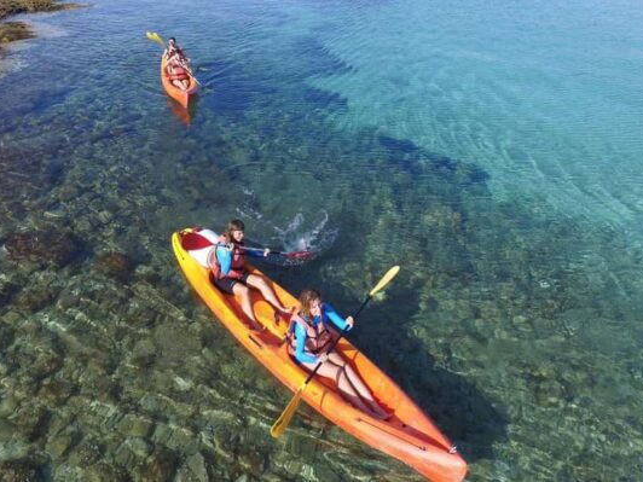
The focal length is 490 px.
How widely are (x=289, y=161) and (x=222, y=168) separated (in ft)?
6.45

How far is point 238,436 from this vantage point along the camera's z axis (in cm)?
695

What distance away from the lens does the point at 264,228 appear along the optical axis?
11.5 meters

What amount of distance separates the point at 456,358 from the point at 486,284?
2.29 meters

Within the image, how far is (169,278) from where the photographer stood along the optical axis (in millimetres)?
9588

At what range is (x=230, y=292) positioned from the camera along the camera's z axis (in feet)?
29.0

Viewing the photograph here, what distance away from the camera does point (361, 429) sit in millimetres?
6559

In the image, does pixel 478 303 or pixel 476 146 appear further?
pixel 476 146

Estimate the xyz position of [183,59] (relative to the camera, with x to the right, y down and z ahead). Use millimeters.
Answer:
(-5319, -6950, 18471)

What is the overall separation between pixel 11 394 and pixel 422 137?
1360 cm

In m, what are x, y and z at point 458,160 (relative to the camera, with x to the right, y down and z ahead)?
(4.20, -2.49, 15.18)

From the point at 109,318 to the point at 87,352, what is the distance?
0.79 meters

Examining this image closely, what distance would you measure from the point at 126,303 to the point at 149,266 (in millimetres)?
1151

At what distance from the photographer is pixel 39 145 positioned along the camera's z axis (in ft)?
45.0

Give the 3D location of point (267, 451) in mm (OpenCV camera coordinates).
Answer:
(-761, 2951, 6811)

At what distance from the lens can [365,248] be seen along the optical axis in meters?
11.0

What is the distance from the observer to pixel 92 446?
660 cm

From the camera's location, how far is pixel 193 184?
41.8 ft

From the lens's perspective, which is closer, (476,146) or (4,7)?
(476,146)

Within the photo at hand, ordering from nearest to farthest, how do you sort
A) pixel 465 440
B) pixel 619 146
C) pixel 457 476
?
pixel 457 476, pixel 465 440, pixel 619 146

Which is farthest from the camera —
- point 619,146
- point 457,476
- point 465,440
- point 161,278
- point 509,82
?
point 509,82

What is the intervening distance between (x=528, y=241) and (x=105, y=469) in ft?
32.5

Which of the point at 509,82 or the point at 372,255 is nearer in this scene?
the point at 372,255
